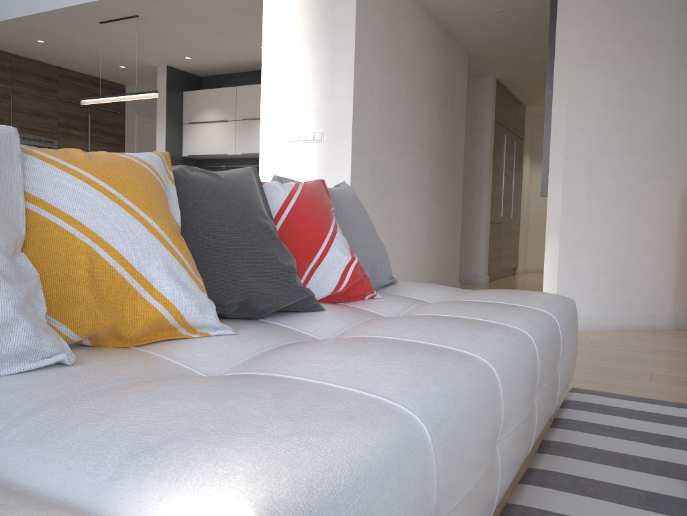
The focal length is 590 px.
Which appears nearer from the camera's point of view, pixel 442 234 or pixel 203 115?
pixel 442 234

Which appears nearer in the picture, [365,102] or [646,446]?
[646,446]

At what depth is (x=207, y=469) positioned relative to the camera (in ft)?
1.94

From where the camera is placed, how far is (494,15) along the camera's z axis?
16.7ft

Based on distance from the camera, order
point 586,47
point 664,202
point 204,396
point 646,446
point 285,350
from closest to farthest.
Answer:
1. point 204,396
2. point 285,350
3. point 646,446
4. point 586,47
5. point 664,202

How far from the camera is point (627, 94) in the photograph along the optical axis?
4031 mm

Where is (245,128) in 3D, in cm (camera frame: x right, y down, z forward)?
(-114, -150, 692)

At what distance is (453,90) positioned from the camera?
5.78m

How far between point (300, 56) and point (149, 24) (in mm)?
2300

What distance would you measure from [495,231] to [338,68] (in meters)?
4.20

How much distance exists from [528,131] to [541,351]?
8.06 metres

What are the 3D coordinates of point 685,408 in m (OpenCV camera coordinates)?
(1.31, 0.58, 2.27)

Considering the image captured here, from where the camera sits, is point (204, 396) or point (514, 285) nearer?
point (204, 396)

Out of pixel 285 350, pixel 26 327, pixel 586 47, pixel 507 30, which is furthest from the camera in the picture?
pixel 507 30

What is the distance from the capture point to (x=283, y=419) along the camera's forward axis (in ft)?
2.37

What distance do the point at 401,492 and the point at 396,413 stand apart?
13 centimetres

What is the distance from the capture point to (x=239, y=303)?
1.44 metres

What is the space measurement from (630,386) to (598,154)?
1.91 meters

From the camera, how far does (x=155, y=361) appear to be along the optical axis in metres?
1.05

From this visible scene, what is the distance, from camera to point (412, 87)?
15.9ft

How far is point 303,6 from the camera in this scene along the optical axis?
4.10 m

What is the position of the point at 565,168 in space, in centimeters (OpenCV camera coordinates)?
(146, -59, 392)

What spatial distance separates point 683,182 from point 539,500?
11.6 ft
